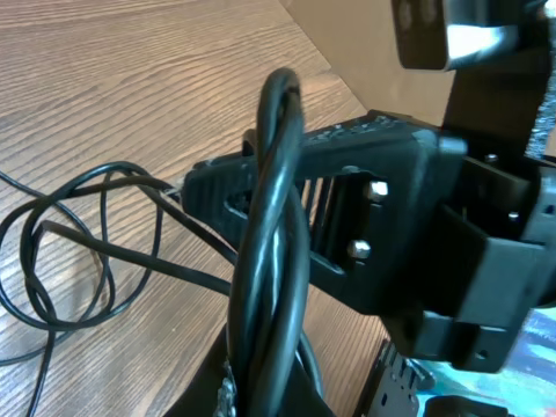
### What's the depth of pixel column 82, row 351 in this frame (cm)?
I'd estimate 30.4 cm.

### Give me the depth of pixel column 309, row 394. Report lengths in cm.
Close to 6.1 cm.

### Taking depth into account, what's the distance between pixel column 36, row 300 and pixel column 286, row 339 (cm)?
My estimate is 30.6 cm.

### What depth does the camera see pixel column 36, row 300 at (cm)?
29.3 cm.

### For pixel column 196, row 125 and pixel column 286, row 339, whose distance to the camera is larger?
Pixel column 196, row 125, I'd say.

